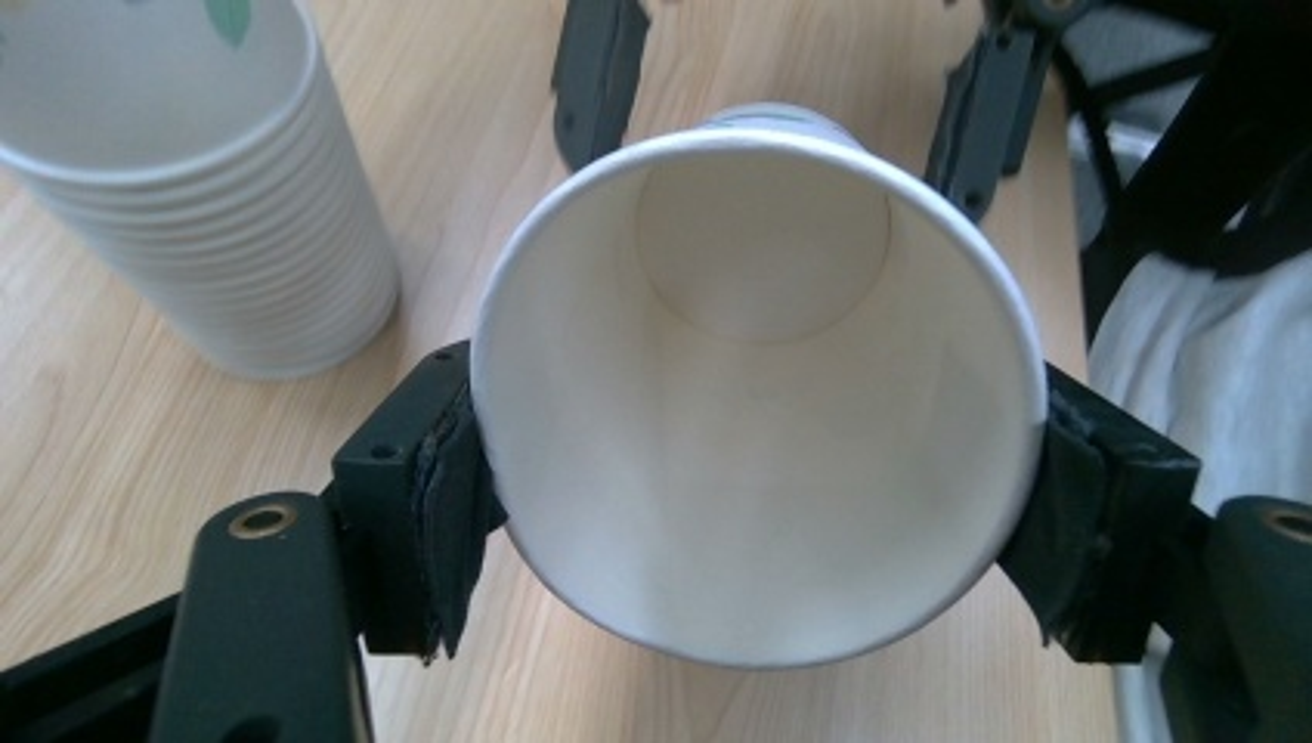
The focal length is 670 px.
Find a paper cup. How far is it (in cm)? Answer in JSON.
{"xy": [762, 404], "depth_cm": 14.0}
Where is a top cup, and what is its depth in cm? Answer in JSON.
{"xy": [112, 125], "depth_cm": 12.9}
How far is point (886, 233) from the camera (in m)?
0.132
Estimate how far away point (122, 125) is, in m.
0.130
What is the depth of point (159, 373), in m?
0.215
